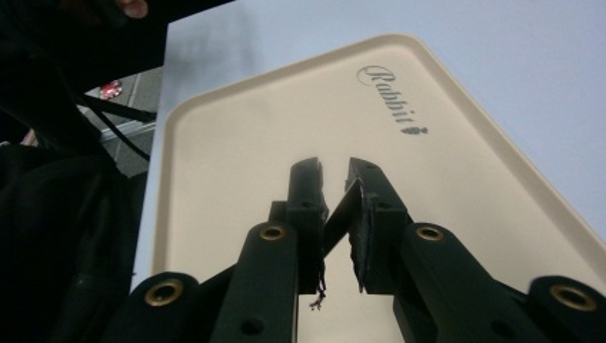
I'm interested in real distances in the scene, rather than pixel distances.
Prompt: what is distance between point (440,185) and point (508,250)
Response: 5.7 cm

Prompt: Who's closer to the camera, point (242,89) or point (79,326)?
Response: point (79,326)

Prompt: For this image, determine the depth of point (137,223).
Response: 30.7 cm

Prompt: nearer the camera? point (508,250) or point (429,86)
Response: point (508,250)

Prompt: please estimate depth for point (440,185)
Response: 21.8 cm

